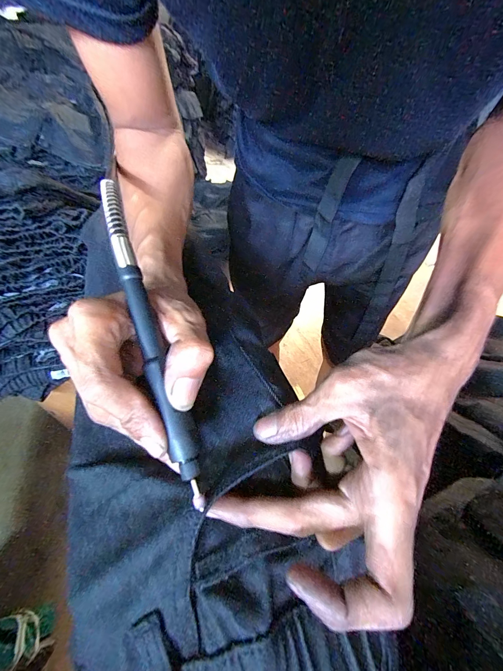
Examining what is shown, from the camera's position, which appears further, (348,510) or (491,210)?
(491,210)

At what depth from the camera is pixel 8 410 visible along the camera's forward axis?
114.7cm

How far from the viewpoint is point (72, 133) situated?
1067 millimetres

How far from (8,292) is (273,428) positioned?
2.118 feet

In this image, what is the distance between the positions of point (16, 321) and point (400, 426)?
2.363 ft

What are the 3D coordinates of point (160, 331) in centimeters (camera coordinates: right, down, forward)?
(-5.6, -0.2, 18.0)

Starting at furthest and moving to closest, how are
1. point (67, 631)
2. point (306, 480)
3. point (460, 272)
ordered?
point (67, 631)
point (460, 272)
point (306, 480)

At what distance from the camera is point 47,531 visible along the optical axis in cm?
90.8

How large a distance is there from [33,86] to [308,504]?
66.97 inches

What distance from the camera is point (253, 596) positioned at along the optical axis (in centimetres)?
14.5

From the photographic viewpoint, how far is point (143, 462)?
0.190m

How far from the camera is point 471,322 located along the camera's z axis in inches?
6.88

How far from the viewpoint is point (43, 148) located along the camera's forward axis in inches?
41.86

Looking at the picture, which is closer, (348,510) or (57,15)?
(348,510)

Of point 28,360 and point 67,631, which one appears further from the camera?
point 67,631

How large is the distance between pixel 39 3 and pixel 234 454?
342mm

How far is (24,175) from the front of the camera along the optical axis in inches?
20.12

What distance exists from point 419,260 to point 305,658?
1.695ft

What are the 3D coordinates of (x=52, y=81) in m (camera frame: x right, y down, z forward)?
(-0.805, -1.023, 1.181)

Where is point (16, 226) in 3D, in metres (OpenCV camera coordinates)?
(-0.427, -0.199, 0.533)

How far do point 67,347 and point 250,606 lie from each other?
0.164m

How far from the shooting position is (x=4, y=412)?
45.04 inches

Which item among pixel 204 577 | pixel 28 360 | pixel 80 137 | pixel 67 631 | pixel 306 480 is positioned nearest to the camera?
pixel 204 577
